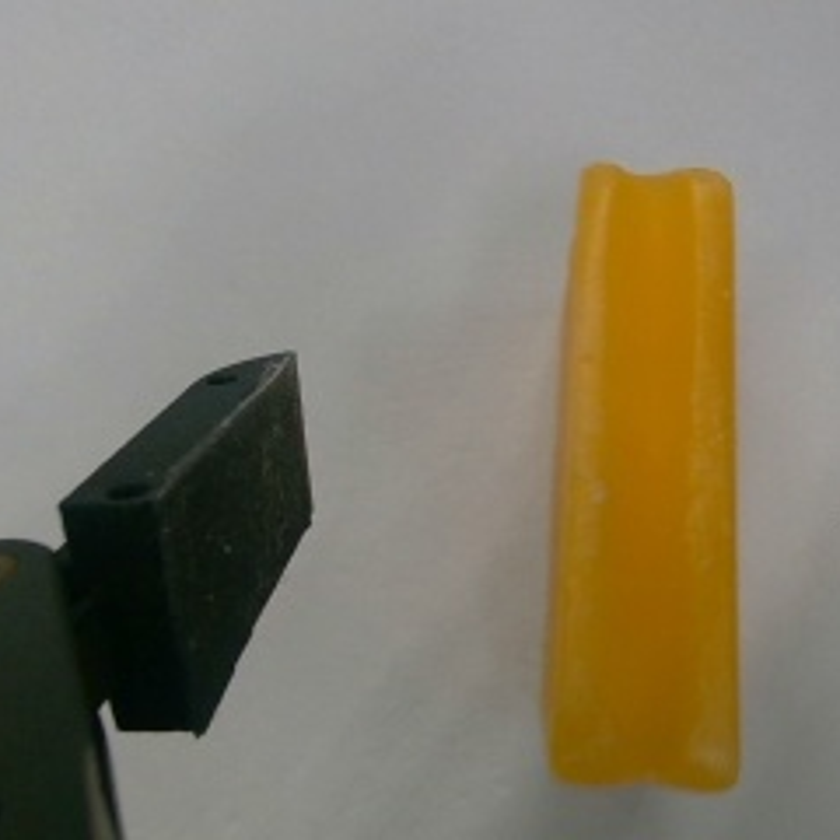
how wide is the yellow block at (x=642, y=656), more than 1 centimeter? yes
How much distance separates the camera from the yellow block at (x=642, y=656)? 12.1 centimeters
